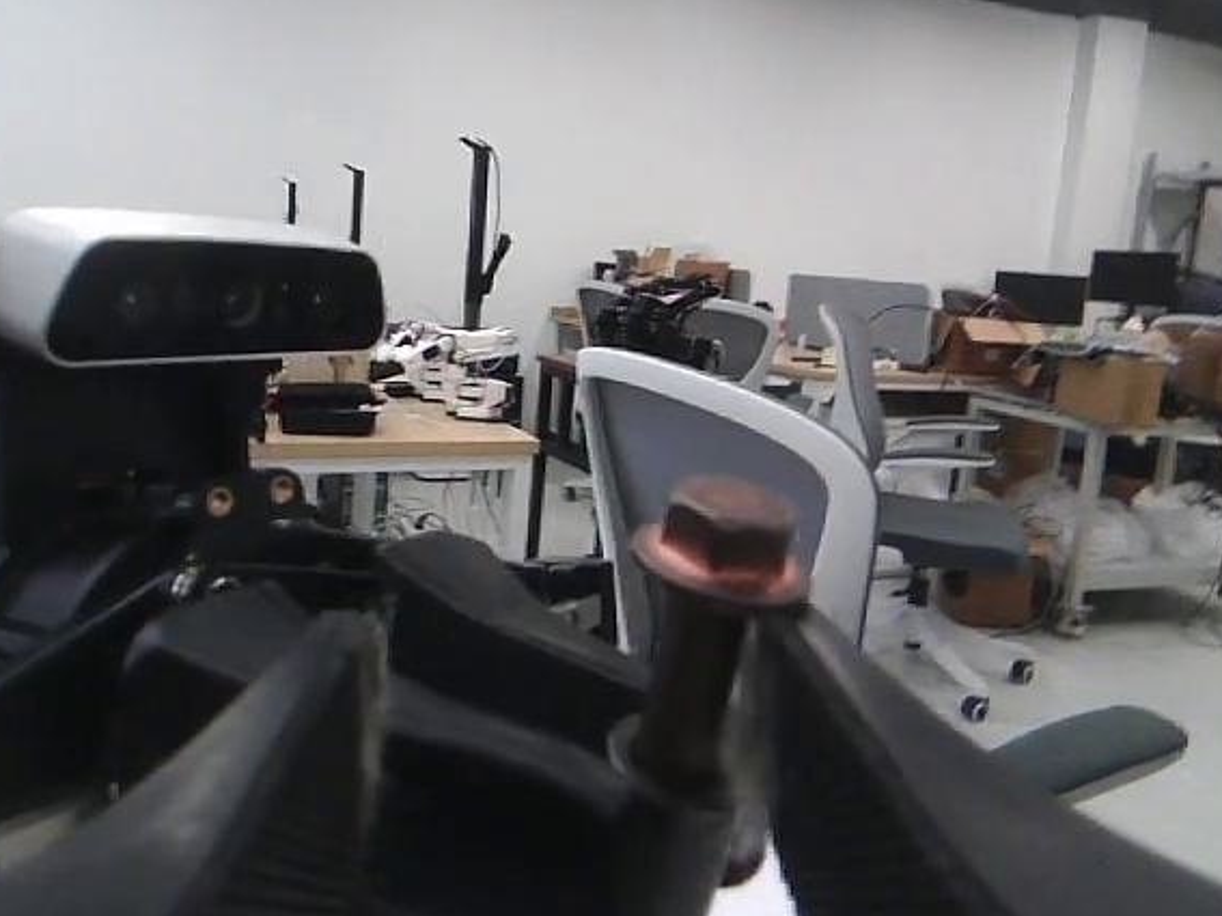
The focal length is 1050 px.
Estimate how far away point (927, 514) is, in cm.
314.4
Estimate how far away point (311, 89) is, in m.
4.609
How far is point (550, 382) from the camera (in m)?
2.595
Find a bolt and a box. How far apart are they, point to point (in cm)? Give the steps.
Bolt: at (718, 550), depth ≈ 11.3 cm
Box: at (1115, 389), depth ≈ 327.7 cm
Gap in the image plane ≈ 169.6 cm
Depth gap = 327.7 - 11.3 = 316.4 cm
Distance = sqrt(gap in the image plane^2 + depth gap^2) = sqrt(169.6^2 + 316.4^2) = 359.0 cm
